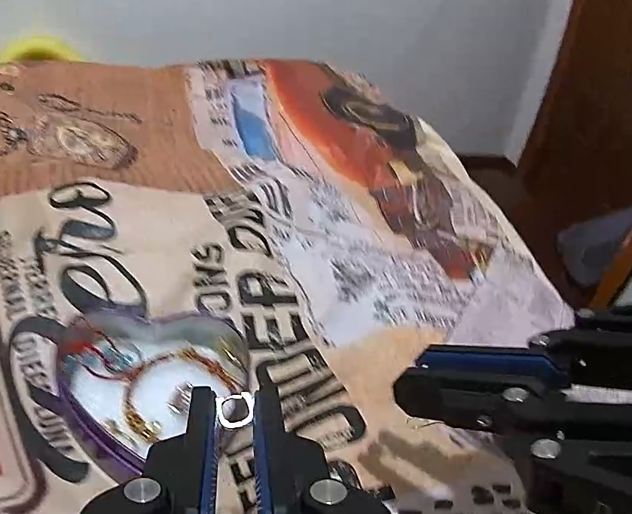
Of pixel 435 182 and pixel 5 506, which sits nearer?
pixel 5 506

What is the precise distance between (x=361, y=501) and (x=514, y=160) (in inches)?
94.35

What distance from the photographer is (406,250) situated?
0.445 metres

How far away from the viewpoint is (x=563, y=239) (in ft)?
5.412

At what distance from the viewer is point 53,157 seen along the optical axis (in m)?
0.416

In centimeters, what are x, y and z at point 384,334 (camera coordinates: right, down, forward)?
(4.3, 4.6, 27.9)

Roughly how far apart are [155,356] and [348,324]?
0.408 feet

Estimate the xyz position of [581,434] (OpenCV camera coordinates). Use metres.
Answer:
(0.072, 0.044, 0.101)

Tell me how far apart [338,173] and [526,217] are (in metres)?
1.578

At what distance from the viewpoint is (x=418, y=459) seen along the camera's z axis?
205mm

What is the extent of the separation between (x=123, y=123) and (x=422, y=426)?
52.0 centimetres

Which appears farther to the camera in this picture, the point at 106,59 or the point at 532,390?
the point at 106,59

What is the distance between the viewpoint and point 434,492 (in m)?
0.191

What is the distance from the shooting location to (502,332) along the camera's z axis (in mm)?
358

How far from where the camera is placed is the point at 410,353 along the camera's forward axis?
0.270 m

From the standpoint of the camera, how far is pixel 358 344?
0.273 meters

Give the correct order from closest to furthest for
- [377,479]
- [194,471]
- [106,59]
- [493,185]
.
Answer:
1. [194,471]
2. [377,479]
3. [106,59]
4. [493,185]

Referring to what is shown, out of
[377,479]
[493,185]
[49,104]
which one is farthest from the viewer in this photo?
[493,185]

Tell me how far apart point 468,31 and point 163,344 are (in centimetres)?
186.5

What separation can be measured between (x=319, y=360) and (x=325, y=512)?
0.200m

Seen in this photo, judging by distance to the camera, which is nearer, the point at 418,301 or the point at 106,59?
the point at 418,301

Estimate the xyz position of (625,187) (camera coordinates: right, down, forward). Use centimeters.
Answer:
(131.9, -30.6, 161.9)

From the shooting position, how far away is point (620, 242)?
1402 mm
